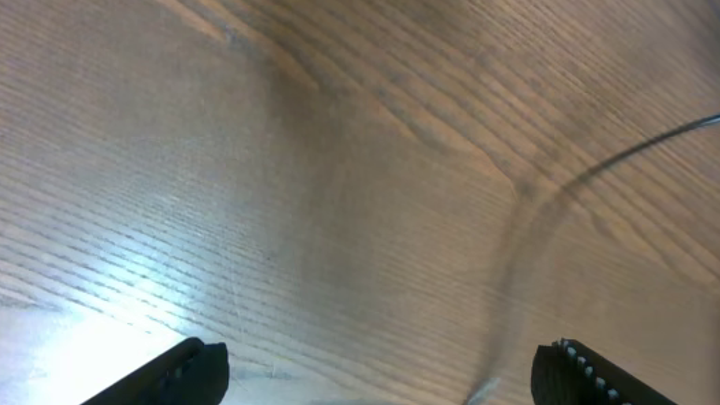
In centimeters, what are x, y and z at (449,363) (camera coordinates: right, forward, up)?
(6.9, 33.6, -12.4)

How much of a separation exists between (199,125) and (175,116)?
1.3cm

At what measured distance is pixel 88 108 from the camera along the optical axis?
0.256 meters

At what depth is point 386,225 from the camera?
310 millimetres

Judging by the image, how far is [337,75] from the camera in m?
0.289

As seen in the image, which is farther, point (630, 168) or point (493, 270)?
point (630, 168)

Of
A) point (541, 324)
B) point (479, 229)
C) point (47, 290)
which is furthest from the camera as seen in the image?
point (541, 324)

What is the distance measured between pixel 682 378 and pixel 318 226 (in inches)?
15.13

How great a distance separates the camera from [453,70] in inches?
12.16

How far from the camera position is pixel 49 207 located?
258mm

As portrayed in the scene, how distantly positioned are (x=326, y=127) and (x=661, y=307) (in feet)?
1.124

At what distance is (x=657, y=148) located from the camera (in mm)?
364

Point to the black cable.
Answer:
(609, 163)

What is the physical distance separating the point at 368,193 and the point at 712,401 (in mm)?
418

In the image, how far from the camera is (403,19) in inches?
11.65

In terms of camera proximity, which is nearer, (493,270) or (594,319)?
(493,270)

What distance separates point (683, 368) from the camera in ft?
1.324

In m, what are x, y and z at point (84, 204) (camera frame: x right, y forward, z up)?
(-0.158, 0.262, -0.001)
